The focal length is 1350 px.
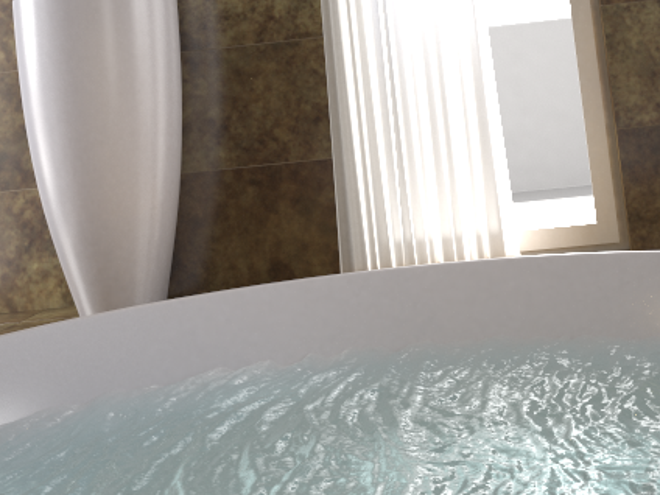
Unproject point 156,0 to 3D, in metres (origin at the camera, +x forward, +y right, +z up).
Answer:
(3.74, -0.49, 0.67)

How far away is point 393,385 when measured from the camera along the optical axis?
2.26 metres

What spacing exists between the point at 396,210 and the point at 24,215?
1.13 m

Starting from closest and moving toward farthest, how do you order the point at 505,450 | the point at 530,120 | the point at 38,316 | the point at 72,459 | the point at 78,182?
the point at 505,450 → the point at 72,459 → the point at 78,182 → the point at 38,316 → the point at 530,120

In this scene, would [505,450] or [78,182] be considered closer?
[505,450]

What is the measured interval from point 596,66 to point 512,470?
241cm

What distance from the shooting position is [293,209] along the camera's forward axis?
4.07 metres

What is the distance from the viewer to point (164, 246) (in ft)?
12.8

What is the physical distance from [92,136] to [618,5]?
5.01ft

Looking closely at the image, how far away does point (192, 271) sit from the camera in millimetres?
4144

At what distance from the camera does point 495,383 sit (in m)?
2.19

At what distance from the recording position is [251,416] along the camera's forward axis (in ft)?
7.23

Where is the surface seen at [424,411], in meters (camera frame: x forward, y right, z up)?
(2.09, 0.14, -0.23)

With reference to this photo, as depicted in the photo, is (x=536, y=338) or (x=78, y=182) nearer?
(x=536, y=338)

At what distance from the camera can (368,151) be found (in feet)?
13.0

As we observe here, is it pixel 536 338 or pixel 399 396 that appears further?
pixel 536 338

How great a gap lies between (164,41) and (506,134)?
3.01 metres

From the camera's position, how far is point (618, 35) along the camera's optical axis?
3.83 meters

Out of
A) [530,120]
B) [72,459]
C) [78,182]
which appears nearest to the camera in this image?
[72,459]

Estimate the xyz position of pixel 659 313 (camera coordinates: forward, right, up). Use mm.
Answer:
(2426, 575, -113)

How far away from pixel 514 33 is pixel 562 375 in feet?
14.4

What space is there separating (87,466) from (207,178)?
2153 millimetres

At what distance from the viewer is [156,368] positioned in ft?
8.26
